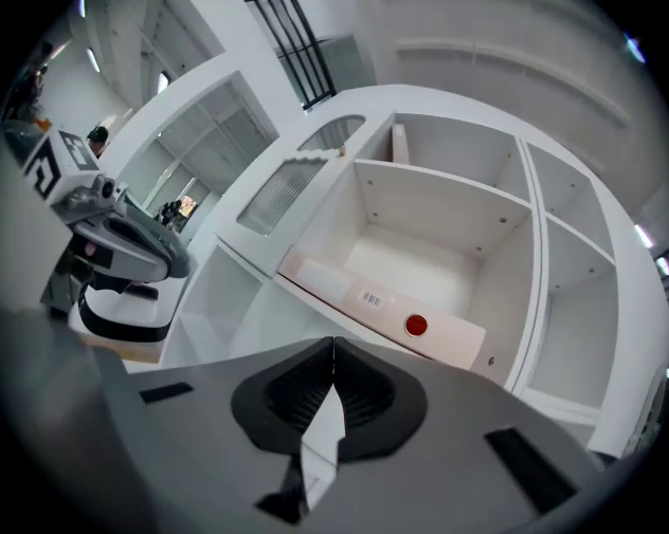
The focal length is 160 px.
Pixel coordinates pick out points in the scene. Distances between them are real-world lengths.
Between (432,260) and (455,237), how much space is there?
3.57 inches

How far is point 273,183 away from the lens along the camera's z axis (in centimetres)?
38.5

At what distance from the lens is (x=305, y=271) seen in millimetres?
247

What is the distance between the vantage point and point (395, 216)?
410 millimetres

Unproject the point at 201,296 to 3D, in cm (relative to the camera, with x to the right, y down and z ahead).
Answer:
(-39.1, 8.8, 39.1)

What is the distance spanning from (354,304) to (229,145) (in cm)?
296.9

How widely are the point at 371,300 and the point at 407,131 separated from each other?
1.814ft

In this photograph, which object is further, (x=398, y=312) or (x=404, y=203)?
(x=404, y=203)

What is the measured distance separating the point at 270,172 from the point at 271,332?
423 millimetres

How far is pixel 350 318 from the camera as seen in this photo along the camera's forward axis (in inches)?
7.97

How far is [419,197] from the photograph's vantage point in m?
0.303

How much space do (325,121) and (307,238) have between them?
18.96 inches

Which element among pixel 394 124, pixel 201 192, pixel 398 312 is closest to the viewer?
pixel 398 312

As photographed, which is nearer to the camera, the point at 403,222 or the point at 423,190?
the point at 423,190

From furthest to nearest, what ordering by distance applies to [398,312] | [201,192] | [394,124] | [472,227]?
[201,192], [394,124], [472,227], [398,312]

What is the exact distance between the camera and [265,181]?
0.394 metres

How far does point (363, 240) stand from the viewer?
49.4 centimetres

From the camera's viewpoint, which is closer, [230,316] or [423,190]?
[423,190]

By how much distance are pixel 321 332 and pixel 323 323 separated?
2.8 cm

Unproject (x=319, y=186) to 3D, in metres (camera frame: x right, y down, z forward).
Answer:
(-0.032, -0.164, 0.304)

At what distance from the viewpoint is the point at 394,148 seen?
0.325m

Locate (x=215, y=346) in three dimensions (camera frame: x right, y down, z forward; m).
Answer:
(-0.330, 0.220, 0.359)

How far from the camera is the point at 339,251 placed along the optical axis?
0.428 metres
